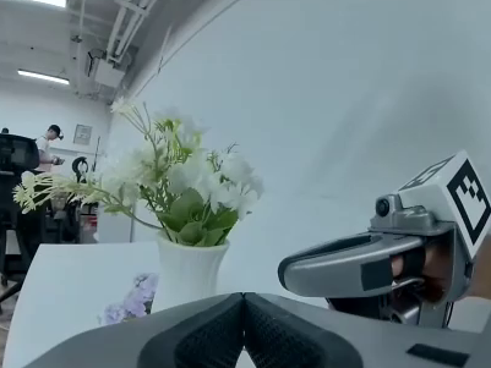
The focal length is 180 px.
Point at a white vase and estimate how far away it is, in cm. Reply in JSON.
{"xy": [189, 274], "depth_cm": 18.2}
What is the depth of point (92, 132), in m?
4.47
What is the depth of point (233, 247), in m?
0.65
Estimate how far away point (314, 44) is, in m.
0.48
